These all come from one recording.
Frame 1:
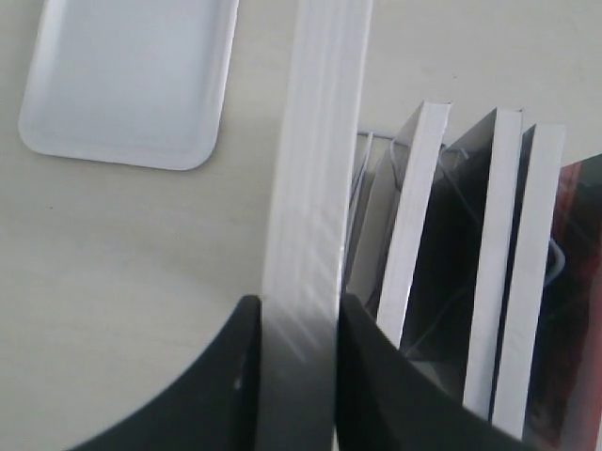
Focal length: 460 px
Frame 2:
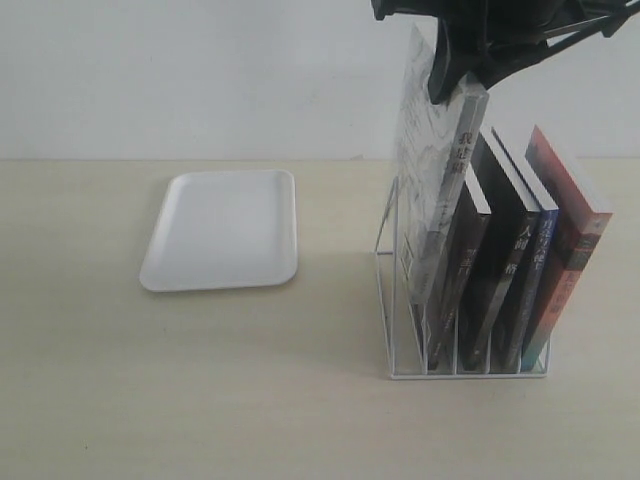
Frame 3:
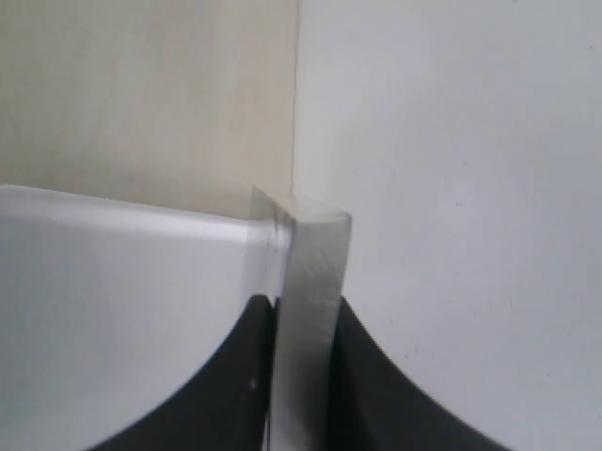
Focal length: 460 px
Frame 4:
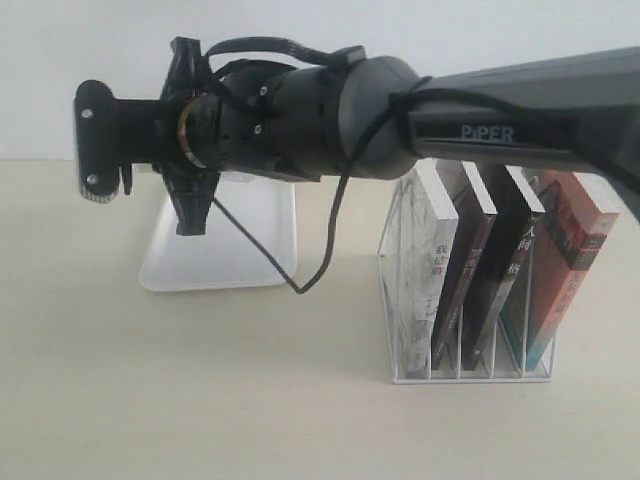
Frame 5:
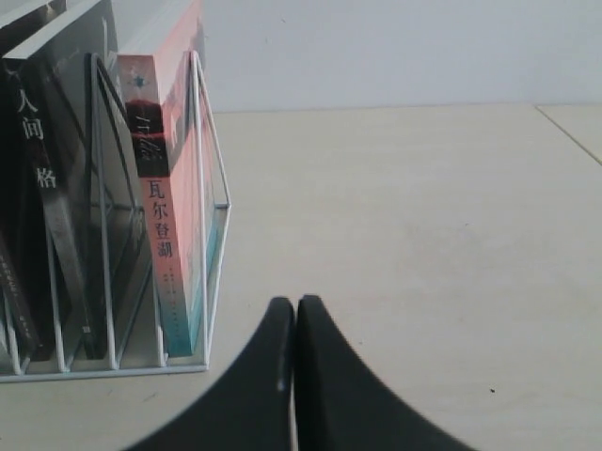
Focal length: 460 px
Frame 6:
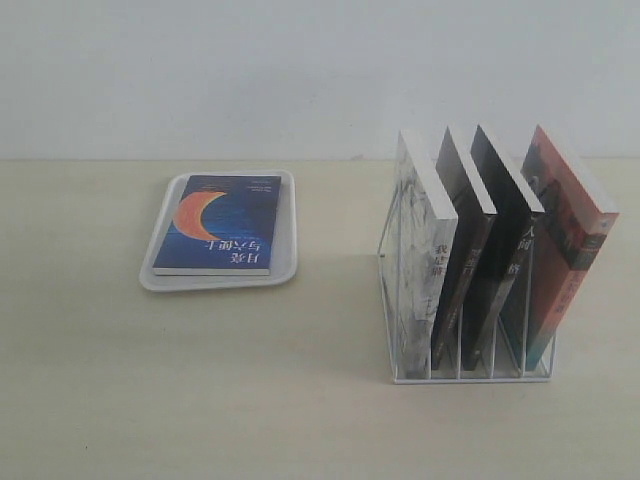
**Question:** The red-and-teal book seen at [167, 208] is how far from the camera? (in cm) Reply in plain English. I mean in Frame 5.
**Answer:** I'd say 25.2 centimetres.

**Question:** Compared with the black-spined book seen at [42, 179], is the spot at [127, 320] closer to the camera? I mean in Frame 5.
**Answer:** no

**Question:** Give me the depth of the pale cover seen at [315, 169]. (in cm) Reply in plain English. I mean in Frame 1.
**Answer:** Maybe 10.0 centimetres.

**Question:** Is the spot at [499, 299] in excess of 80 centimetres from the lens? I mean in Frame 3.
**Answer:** no

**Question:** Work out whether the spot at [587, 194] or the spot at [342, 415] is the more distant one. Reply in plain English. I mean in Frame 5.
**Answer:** Probably the spot at [587, 194].

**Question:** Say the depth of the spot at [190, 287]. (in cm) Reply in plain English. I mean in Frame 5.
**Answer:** Maybe 30.9 centimetres.

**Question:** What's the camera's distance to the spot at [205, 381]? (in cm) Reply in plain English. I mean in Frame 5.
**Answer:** Around 31.6 centimetres.

